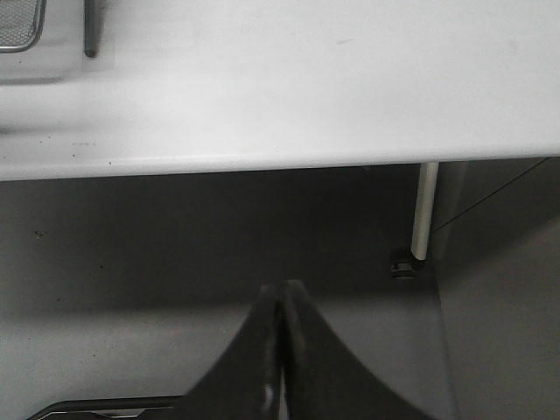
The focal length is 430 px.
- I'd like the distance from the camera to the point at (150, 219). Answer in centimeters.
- 112.2 centimeters.
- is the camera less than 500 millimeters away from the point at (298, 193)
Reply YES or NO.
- NO.
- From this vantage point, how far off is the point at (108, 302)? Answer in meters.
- 1.067 meters.
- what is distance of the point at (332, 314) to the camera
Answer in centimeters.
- 106.0 centimeters.
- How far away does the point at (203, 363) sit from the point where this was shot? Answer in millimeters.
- 1032 millimeters.
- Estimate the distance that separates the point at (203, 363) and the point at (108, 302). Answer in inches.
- 10.9 inches.
